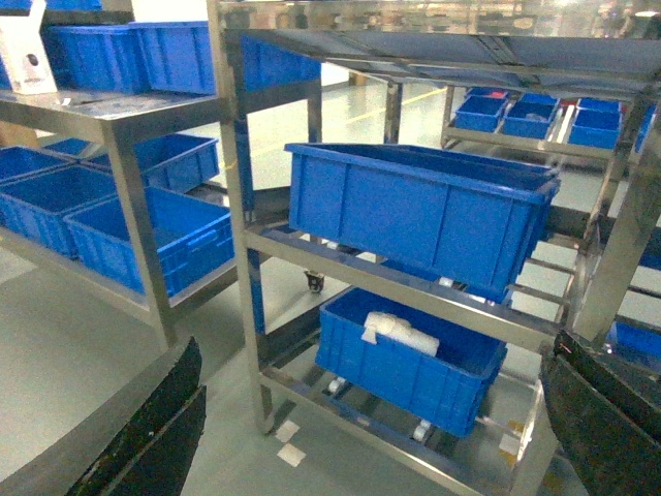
Prompt: Between the point at column 594, row 333 and the point at column 220, row 258, what's the distance?
A) 1016 millimetres B) 1842 millimetres
Response: A

Prompt: Distance to the point at column 220, row 258 exceeds distance to the point at column 344, row 214 by how much?
A) 999 millimetres B) 238 millimetres C) 488 millimetres
Response: C

Prompt: What's the distance from my viewpoint to the point at column 318, row 112?
A) 588 millimetres B) 1472 millimetres C) 2329 millimetres D) 931 millimetres
Response: B

Prompt: What's farther from the viewpoint: the point at column 594, row 333 or the point at column 143, row 243?
A) the point at column 594, row 333 B) the point at column 143, row 243
Response: B

Prompt: Give the depth of the point at column 177, row 395 relative to the camera.
A) 42 millimetres B) 86 millimetres C) 21 millimetres D) 10 millimetres
Response: B

Prompt: At what distance from the camera does the point at column 464, row 280 appear?
A) 2989 millimetres B) 699 millimetres C) 1445 millimetres
Response: B

Prompt: If you stretched a string from the point at column 143, row 243 straight to the point at column 464, row 280, how long would it be?
A) 1443 millimetres B) 2837 millimetres C) 373 millimetres D) 734 millimetres
Response: D

Prompt: How far does the point at column 318, row 112 sit from the point at column 177, row 395?
A) 1491 millimetres B) 2797 millimetres
Response: A

